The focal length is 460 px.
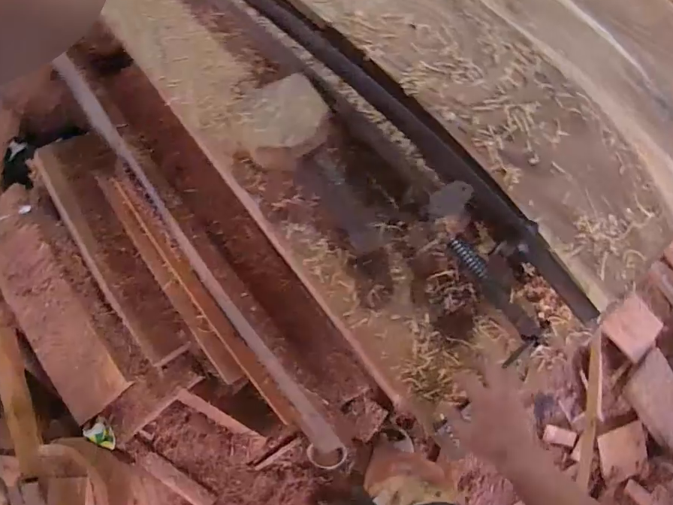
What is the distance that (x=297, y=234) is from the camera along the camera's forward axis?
0.684 meters

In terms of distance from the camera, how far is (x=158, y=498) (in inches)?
45.19

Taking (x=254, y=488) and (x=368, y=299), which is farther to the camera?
(x=254, y=488)

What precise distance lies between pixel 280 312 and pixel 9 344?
875 millimetres

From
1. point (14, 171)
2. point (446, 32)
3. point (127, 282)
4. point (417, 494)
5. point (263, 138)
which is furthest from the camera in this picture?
point (14, 171)

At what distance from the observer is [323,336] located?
124.4 cm

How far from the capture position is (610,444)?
1.248 metres

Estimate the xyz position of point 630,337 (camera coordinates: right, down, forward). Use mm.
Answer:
(1015, 262, 1339)

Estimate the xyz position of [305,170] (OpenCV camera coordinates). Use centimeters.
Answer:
(-4.6, -12.5, 69.3)

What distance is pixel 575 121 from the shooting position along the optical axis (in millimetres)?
679

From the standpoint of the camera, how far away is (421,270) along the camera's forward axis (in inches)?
25.75

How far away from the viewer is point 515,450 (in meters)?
0.452

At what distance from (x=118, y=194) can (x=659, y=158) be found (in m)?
1.376

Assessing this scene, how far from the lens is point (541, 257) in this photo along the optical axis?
0.591 m

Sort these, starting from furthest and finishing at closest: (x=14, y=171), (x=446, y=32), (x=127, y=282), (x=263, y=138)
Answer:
1. (x=14, y=171)
2. (x=127, y=282)
3. (x=446, y=32)
4. (x=263, y=138)

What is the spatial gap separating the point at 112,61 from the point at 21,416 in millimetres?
1295

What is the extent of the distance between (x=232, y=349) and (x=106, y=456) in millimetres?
453

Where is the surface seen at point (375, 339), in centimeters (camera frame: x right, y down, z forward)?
(5.3, 11.9, 62.0)

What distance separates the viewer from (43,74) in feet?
6.067

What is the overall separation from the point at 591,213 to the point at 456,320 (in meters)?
0.266

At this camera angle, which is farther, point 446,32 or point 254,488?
point 254,488

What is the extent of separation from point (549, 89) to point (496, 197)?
267 mm

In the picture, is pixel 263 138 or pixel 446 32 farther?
pixel 446 32
